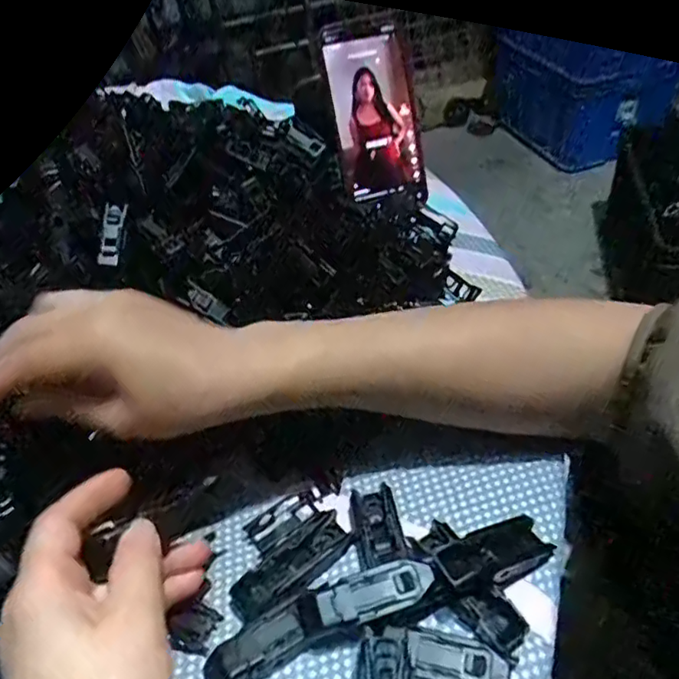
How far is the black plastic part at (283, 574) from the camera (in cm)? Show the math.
Edges: (235, 614), (339, 526)
Physical size across the line of sight ≈ 6.9 cm
Apparent size = sqrt((339 - 235)^2 + (614 - 526)^2) = 136 px
Focal length ≈ 600 px
Depth = focal length * physical size / apparent size = 600 * 6.9 / 136 = 30.4 cm
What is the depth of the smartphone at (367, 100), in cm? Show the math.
Edges: (358, 21), (390, 194)
Physical size across the line of sight ≈ 14.9 cm
Apparent size = sqrt((390 - 358)^2 + (194 - 21)^2) = 176 px
Depth = focal length * physical size / apparent size = 600 * 14.9 / 176 = 50.8 cm
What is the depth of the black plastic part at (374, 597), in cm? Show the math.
Edges: (318, 612), (433, 574)
Physical size across the line of sight ≈ 5.5 cm
Apparent size = sqrt((433 - 318)^2 + (612 - 574)^2) = 121 px
Depth = focal length * physical size / apparent size = 600 * 5.5 / 121 = 27.3 cm
